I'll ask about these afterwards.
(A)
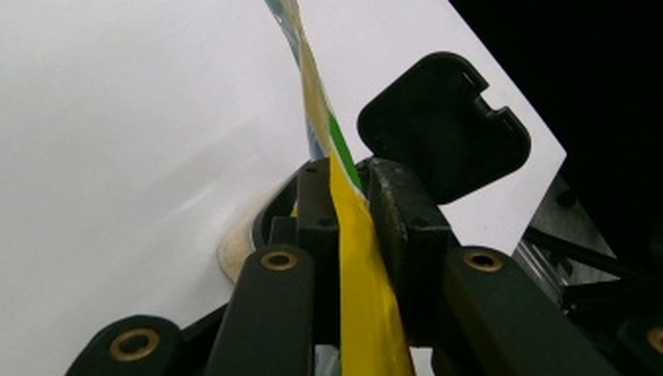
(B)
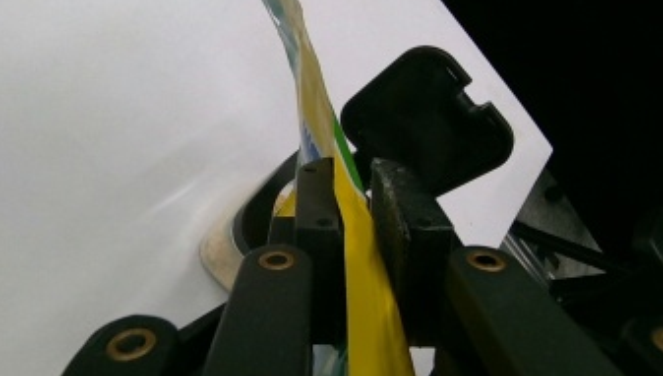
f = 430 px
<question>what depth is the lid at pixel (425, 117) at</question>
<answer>The lid at pixel (425, 117) sits about 0.215 metres away.</answer>
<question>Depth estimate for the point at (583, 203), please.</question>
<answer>Roughly 1.362 metres from the viewpoint.</answer>
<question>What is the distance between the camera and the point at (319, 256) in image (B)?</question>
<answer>About 0.085 metres from the camera.</answer>
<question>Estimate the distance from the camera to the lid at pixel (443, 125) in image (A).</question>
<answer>It's about 0.219 metres away.</answer>
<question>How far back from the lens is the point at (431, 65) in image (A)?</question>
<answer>Looks like 0.206 metres.</answer>
